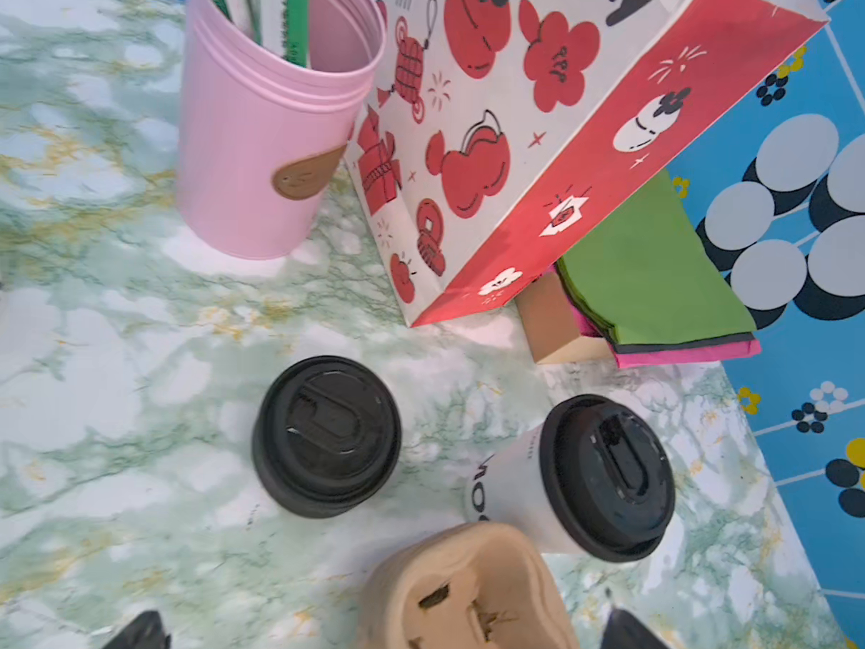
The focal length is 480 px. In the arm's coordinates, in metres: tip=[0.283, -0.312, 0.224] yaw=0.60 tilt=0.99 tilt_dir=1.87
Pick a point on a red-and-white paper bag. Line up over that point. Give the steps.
Red-and-white paper bag: at (553, 73)
Going straight down, the gripper lands at: (219, 624)
Offset right in the picture ≈ 0.097 m
Offset up in the picture ≈ 0.223 m
Picture right, in the arm's axes = (cos(yaw), sin(yaw)) = (cos(0.60), sin(0.60)) = (0.825, 0.565)
Picture up, in the arm's axes = (-sin(yaw), cos(yaw)) = (-0.565, 0.825)
Move = offset right × picture right + offset up × picture up = 0.097 × (0.825, 0.565) + 0.223 × (-0.565, 0.825) = (-0.046, 0.239) m
New position = tip + move = (0.283, -0.312) + (-0.046, 0.239) = (0.237, -0.073) m
Length of the move = √((-0.046)² + 0.239²) = 0.243 m
Lined up before moving (within 0.02 m)? 0.243 ≥ 0.02, so no
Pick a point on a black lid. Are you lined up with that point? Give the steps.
Black lid: at (325, 437)
Going straight down, the gripper lands at: (219, 624)
Offset right in the picture ≈ 0.039 m
Offset up in the picture ≈ 0.090 m
Picture right, in the arm's axes = (cos(yaw), sin(yaw)) = (cos(0.60), sin(0.60)) = (0.825, 0.565)
Picture up, in the arm's axes = (-sin(yaw), cos(yaw)) = (-0.565, 0.825)
Move = offset right × picture right + offset up × picture up = 0.039 × (0.825, 0.565) + 0.090 × (-0.565, 0.825) = (-0.019, 0.096) m
New position = tip + move = (0.283, -0.312) + (-0.019, 0.096) = (0.264, -0.216) m
Length of the move = √((-0.019)² + 0.096²) = 0.098 m
Lined up (within 0.02 m)? 0.098 ≥ 0.02, so no
